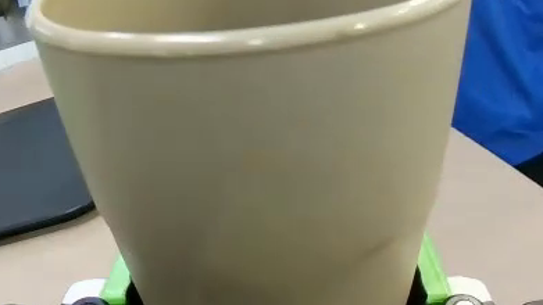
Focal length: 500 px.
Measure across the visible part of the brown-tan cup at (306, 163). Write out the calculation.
Real size ≈ 6.0 cm
Endpoints: (77, 155), (439, 169)
Apparent size = √((439 − 77)² + (169 − 155)²) = 362 px
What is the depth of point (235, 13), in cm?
12.4
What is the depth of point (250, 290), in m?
0.078
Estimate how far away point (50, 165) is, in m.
0.499
